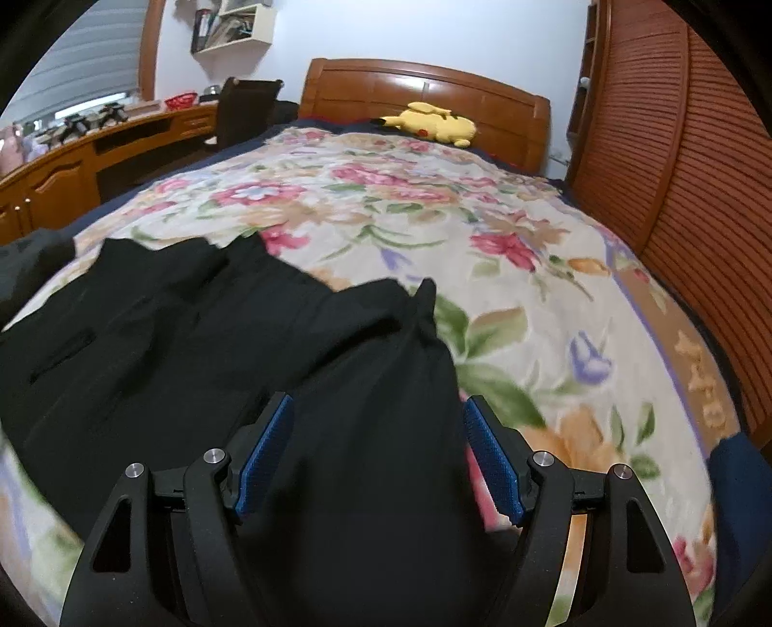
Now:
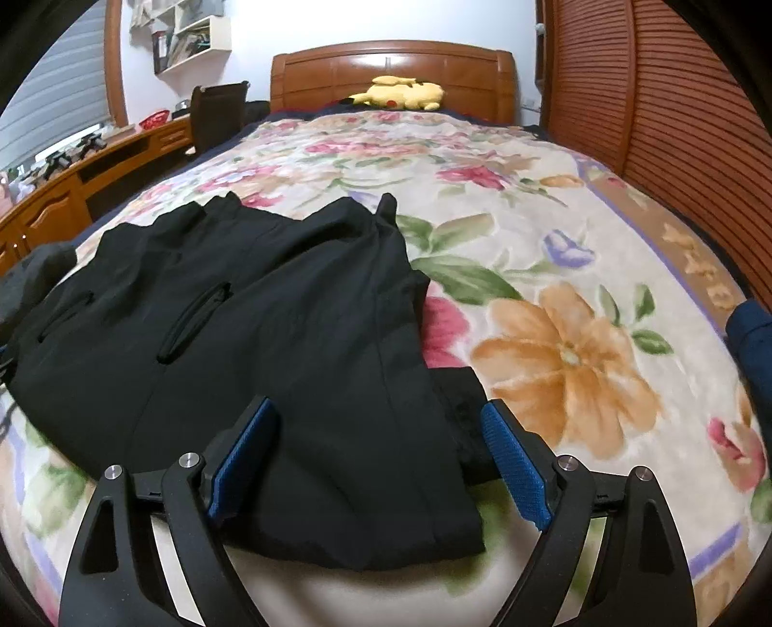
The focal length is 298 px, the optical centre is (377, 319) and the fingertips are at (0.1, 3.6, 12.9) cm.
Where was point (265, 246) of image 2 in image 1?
[302, 335]
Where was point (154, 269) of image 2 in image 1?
[168, 332]
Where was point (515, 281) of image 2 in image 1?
[542, 405]
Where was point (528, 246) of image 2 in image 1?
[556, 356]
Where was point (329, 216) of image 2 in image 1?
[372, 308]
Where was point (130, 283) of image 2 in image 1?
[143, 351]
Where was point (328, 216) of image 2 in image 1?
[371, 307]
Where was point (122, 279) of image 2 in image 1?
[131, 333]
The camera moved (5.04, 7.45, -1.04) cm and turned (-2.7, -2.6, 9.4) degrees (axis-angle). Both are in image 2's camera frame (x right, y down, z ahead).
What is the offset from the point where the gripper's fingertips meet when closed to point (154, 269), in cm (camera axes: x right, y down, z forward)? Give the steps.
Same point in image 1: (168, 332)
Lens distortion: too large to triangulate
Estimated depth ≈ 21.5 cm
Right of the camera ≈ -20.6 cm
Down from the camera ≈ -4.6 cm
From the fingertips = (right, down, depth) - fingertips = (-20.6, -4.6, 21.5) - (0.1, 3.6, 12.9) = (-20.7, -8.2, 8.6) cm
Would the fingertips close on that exact spot? no
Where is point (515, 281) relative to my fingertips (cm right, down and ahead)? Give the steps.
Same point in image 1: (542, 405)
Lens distortion: too large to triangulate
Estimated depth ≈ 24.1 cm
Right of the camera ≈ 12.1 cm
Down from the camera ≈ -3.3 cm
From the fingertips = (right, down, depth) - fingertips = (12.1, -3.3, 24.1) - (0.1, 3.6, 12.9) = (12.0, -6.9, 11.2) cm
Would the fingertips close on that exact spot? no
